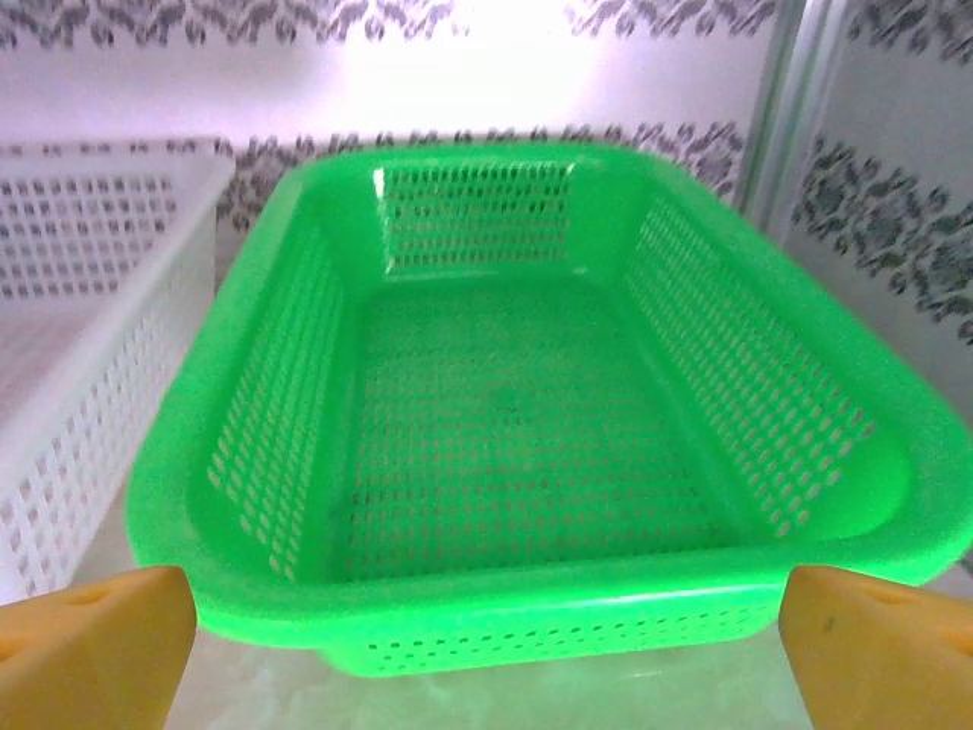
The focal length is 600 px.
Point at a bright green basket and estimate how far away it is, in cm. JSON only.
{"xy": [505, 406], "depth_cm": 34.7}
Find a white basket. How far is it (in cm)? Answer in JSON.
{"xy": [107, 236], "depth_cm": 41.3}
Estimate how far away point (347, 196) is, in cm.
42.0
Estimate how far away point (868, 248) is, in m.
0.407
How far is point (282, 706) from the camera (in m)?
0.216
